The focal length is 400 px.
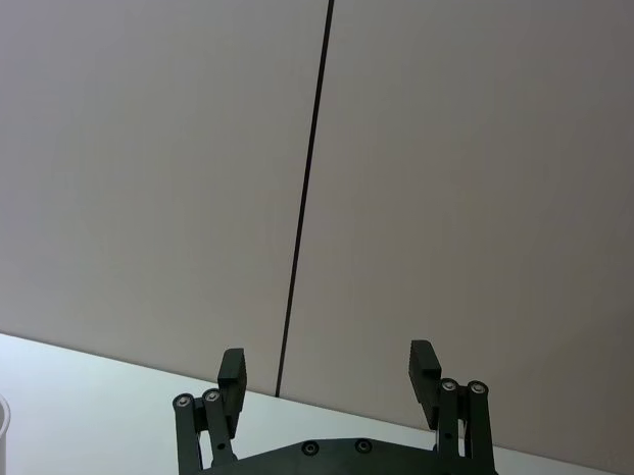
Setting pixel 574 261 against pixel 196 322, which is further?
pixel 196 322

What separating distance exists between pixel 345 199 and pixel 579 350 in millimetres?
250

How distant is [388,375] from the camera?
0.40 meters

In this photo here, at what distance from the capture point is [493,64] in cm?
29.5

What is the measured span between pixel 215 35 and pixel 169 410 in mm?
352

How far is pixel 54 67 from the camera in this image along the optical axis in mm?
355

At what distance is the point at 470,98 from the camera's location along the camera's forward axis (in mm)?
306

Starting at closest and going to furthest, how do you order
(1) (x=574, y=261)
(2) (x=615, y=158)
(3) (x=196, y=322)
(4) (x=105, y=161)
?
1. (2) (x=615, y=158)
2. (1) (x=574, y=261)
3. (4) (x=105, y=161)
4. (3) (x=196, y=322)

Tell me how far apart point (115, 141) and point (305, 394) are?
31.7cm

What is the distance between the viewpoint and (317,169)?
0.35m

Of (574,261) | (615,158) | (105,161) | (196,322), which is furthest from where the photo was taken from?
(196,322)

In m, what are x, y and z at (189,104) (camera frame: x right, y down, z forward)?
(-0.110, -0.115, 0.347)

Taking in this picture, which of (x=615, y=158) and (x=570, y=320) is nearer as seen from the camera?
(x=615, y=158)

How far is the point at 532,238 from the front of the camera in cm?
33.2

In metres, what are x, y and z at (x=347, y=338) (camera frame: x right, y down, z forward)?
(0.030, 0.101, 0.398)

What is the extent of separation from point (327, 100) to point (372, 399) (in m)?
0.30

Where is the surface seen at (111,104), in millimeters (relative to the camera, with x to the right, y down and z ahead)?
(-184, -119, 358)

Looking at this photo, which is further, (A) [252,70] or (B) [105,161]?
(B) [105,161]

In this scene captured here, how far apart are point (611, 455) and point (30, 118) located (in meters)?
0.65

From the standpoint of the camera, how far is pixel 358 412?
1.397ft

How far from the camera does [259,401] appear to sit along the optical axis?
1.391 feet

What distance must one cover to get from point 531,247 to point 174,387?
37.6cm

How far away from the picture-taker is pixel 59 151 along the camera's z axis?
0.38 metres
